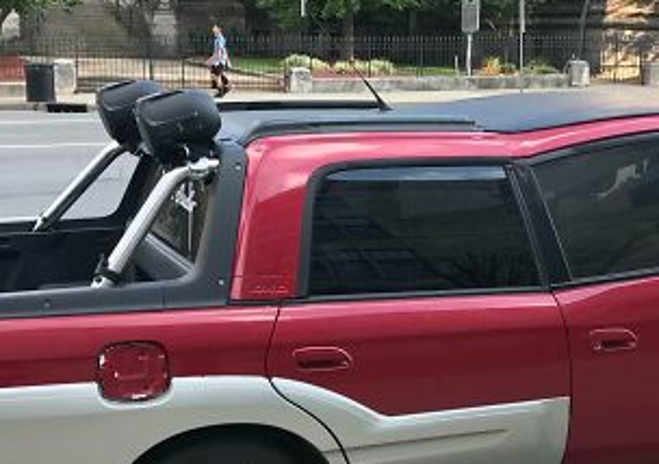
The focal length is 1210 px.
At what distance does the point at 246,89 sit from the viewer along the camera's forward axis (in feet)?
106

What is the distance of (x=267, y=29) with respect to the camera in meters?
43.9

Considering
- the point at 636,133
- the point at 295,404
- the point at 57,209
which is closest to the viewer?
the point at 295,404

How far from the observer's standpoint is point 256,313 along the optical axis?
3.74 meters

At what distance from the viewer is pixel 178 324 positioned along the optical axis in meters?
3.66

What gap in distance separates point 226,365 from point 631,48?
1388 inches

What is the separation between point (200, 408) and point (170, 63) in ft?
114

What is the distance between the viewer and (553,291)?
4.07 m

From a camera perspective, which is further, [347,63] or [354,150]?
[347,63]

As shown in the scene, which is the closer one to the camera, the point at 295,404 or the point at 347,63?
the point at 295,404

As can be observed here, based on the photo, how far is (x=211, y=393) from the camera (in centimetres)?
363

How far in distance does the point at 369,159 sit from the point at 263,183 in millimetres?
372

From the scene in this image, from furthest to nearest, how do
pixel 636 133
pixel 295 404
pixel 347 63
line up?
pixel 347 63
pixel 636 133
pixel 295 404

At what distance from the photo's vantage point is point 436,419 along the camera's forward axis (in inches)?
154

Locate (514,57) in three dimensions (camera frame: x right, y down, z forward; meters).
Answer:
(5.85, -5.50, 38.15)

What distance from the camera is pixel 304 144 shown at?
401 cm

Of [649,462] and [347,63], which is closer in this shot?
[649,462]

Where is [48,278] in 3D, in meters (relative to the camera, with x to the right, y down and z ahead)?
(-1.17, 0.20, 5.21)

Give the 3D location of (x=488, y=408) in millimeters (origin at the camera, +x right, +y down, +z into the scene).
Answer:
(526, 584, 3961)

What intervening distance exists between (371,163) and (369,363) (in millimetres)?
668

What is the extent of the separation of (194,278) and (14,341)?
56 cm

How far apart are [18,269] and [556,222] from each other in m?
2.29

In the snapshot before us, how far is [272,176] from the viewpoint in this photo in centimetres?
391
